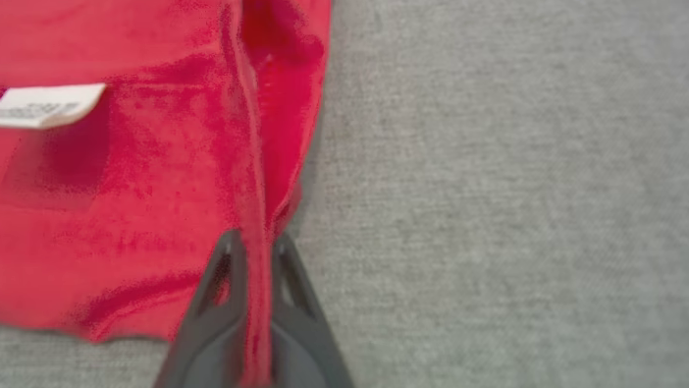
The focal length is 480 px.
Check whether the surface at x=171, y=120 lies at a greater depth than the surface at x=117, y=316. -> yes
Is the separation between the surface at x=166, y=168 and the camera under 5 centimetres? -> no
The surface at x=452, y=361 is how far from the camera (centimetres)? -> about 9.3 centimetres
How far off is the surface at x=100, y=248 from whoever took this picture (centimetres)? -> about 9.7 centimetres
how far is the surface at x=452, y=361 from the surface at x=166, y=168 in real life
In centimetres, please. -> about 7.5 centimetres
